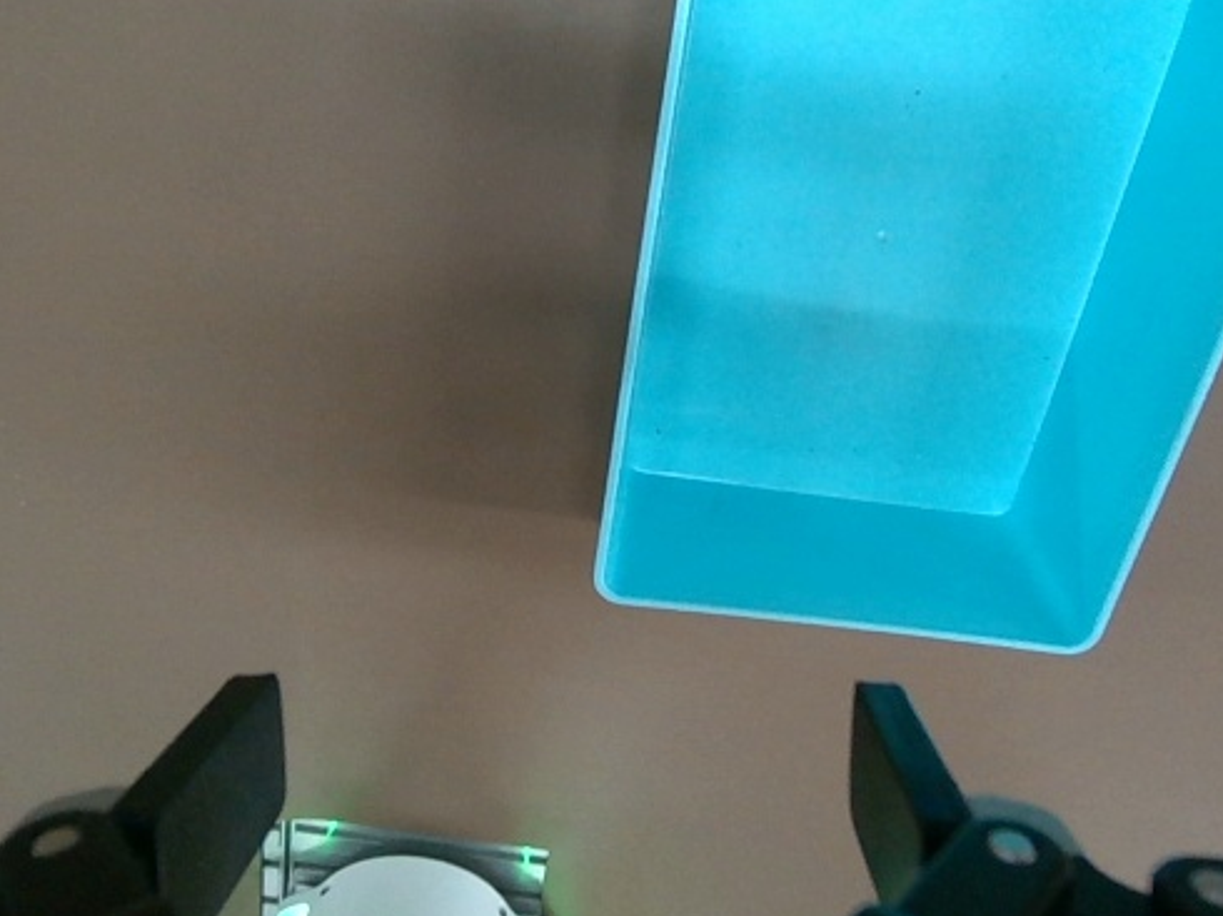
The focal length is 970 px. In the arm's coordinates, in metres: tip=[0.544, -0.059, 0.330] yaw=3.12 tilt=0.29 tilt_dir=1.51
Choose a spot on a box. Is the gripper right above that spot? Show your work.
Box: at (1196, 300)
Spot straight below the gripper: (617, 208)
Gap right in the image ≈ 0.246 m
Gap up in the image ≈ -0.022 m
Image right, in the arm's axes = (cos(yaw), sin(yaw)) = (cos(3.12), sin(3.12)) = (-1.000, 0.022)
Image up, in the arm's axes = (-sin(yaw), cos(yaw)) = (-0.022, -1.000)
Move = gap right · image right + gap up · image up = 0.246 · (-1.000, 0.022) + (-0.022) · (-0.022, -1.000) = (-0.246, 0.027) m
Goal = tip + move = (0.544, -0.059) + (-0.246, 0.027) = (0.298, -0.032) m
Distance to move = √((-0.246)² + 0.027²) = 0.247 m
Lined up (within 0.02 m)? 0.247 ≥ 0.02, so no
